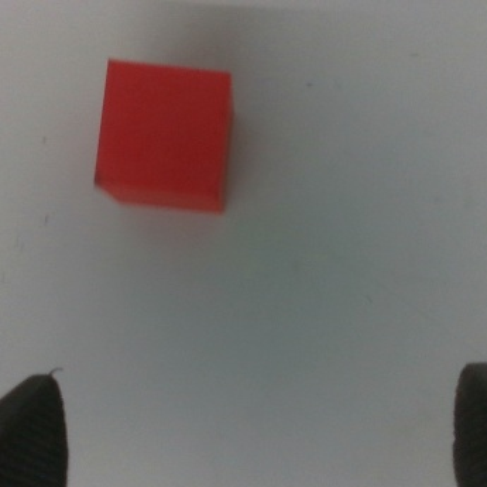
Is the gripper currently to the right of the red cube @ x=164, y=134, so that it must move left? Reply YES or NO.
YES
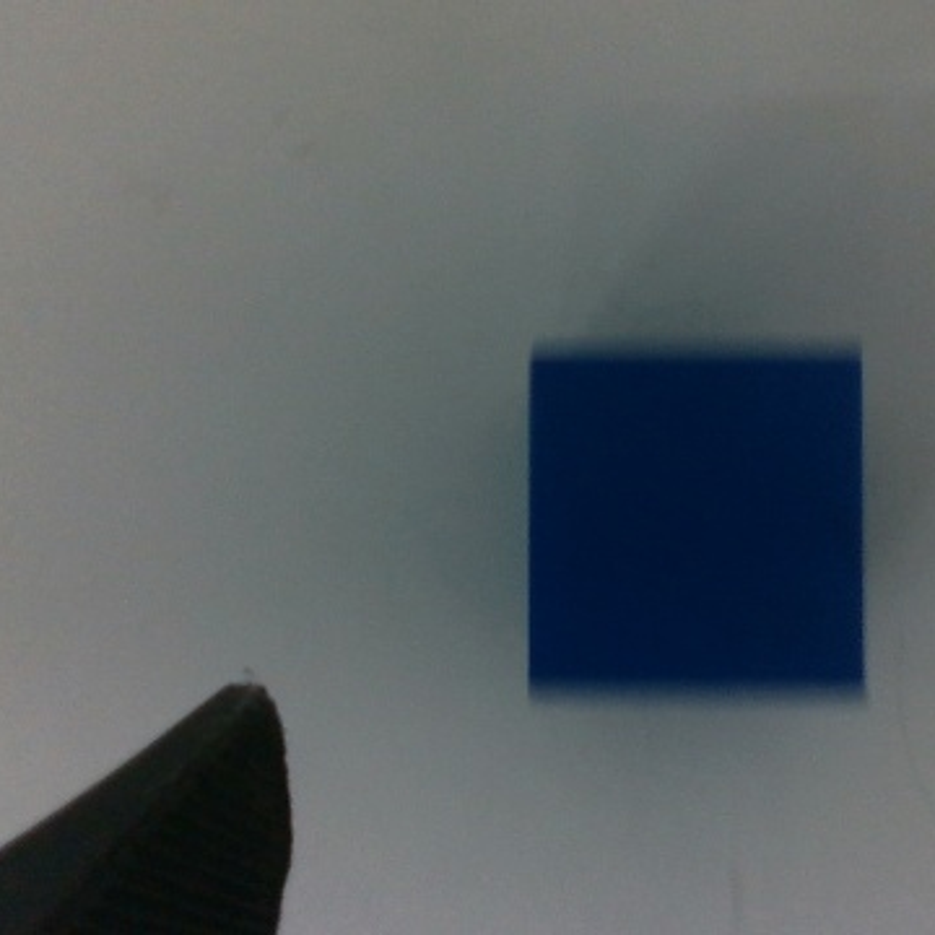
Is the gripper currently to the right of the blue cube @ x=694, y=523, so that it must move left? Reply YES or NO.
NO
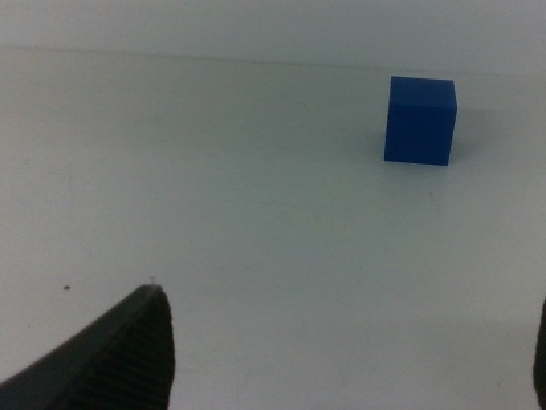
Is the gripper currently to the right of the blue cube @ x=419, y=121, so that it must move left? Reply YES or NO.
NO
